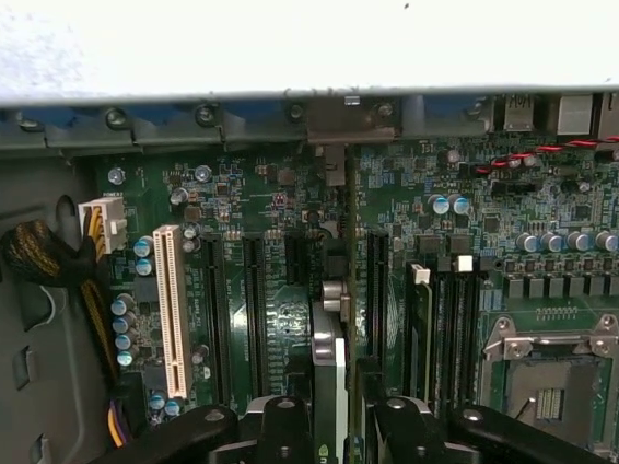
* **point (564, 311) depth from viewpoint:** 8.8 in
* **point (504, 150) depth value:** 8.1 in
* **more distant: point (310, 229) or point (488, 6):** Point (310, 229)
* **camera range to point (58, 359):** 7.2 in
